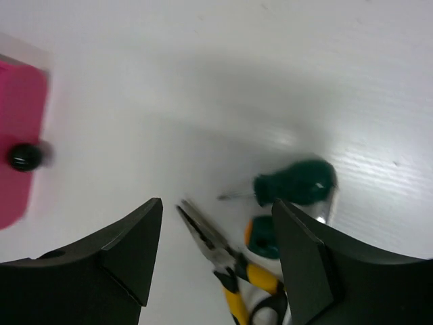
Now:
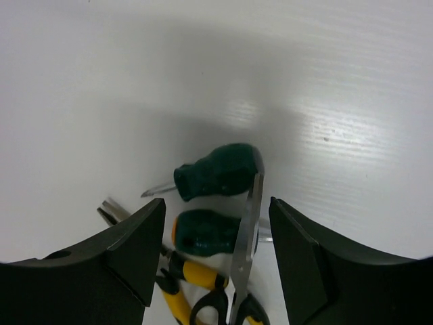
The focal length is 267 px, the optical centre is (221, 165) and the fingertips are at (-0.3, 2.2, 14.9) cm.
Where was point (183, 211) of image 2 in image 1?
[256, 216]
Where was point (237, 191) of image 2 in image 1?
[311, 201]
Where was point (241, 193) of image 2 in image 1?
[315, 204]
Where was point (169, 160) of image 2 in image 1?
[246, 171]
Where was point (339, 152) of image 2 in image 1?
[406, 176]
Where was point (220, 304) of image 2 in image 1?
[280, 305]
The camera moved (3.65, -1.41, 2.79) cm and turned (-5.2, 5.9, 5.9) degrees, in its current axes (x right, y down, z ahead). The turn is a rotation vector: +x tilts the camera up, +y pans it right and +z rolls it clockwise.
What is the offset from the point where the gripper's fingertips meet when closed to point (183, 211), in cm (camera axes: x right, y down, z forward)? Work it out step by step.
Same point in image 1: (256, 216)
Lens distortion: small
Without the rotation = (256, 216) rotated by (5.2, -5.9, -5.9) degrees = (232, 189)
Shift in x = 232 - 183 = 49 px
Pixels from centre = 232 - 221 = 11 px
Depth = (focal length * move right - pixels from centre * move ahead) / shift = (267 * 3.65 - 11 * 2.79) / 49 = (974.55 - 30.69) / 49 = 943.86 / 49 = 19.3 cm
Right of the camera = (x - centre x) * depth / focal length = (183 - 221) * 19.3 / 267 = -2.7 cm
Down from the camera = (y - centre y) * depth / focal length = (211 - 165) * 19.3 / 267 = 3.3 cm
From the fingertips = (right, down, depth) - fingertips = (-2.7, 3.3, 19.3) - (-0.3, 2.2, 14.9) = (-2.4, 1.1, 4.4) cm
If I closed now, would that point be between the fingertips? no
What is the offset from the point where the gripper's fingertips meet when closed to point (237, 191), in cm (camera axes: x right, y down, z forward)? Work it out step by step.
Same point in image 1: (311, 201)
Lens distortion: small
Without the rotation = (311, 201) rotated by (5.2, -5.9, -5.9) degrees = (283, 168)
Shift in x = 283 - 237 = 46 px
Pixels from centre = 283 - 221 = 62 px
Depth = (focal length * move right - pixels from centre * move ahead) / shift = (267 * 3.65 - 62 * 2.79) / 46 = (974.55 - 172.98) / 46 = 801.57 / 46 = 17.4 cm
Right of the camera = (x - centre x) * depth / focal length = (237 - 221) * 17.4 / 267 = 1.0 cm
Down from the camera = (y - centre y) * depth / focal length = (191 - 165) * 17.4 / 267 = 1.7 cm
From the fingertips = (right, down, depth) - fingertips = (1.0, 1.7, 17.4) - (-0.3, 2.2, 14.9) = (1.3, -0.5, 2.5) cm
If I closed now, would that point be between the fingertips? no
